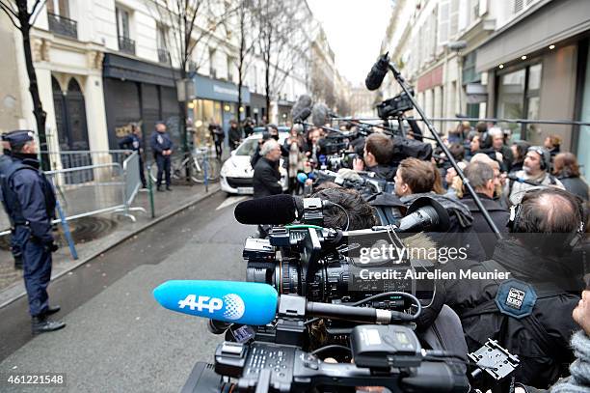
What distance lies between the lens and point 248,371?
1.02m

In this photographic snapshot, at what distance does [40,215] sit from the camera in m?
4.04

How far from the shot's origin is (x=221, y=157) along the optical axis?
61.7 ft

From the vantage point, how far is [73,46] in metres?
12.2

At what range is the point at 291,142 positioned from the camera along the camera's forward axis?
29.3ft

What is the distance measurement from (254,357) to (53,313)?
171 inches

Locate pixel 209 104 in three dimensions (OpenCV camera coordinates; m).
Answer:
(-5.21, -5.59, 24.02)

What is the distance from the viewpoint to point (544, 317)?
61.5 inches

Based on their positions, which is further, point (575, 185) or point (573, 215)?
point (575, 185)

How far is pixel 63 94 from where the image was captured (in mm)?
12219

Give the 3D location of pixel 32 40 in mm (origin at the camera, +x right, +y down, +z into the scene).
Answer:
(-7020, -4174, 10516)

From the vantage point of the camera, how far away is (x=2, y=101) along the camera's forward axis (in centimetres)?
973

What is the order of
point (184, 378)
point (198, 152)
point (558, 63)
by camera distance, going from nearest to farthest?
point (184, 378)
point (558, 63)
point (198, 152)

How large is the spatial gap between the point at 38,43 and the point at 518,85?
14.0 m

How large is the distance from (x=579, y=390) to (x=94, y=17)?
15517mm

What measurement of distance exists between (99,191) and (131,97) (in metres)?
9.25

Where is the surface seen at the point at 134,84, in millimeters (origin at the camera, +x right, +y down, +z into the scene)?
(-6489, -4521, 15906)

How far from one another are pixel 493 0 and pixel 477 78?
3.88m

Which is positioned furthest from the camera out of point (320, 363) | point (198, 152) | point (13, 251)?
point (198, 152)

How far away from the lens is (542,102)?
971 centimetres

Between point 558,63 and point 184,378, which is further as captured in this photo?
point 558,63

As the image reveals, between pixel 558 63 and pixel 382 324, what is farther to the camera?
pixel 558 63

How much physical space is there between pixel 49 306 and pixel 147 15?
50.0ft
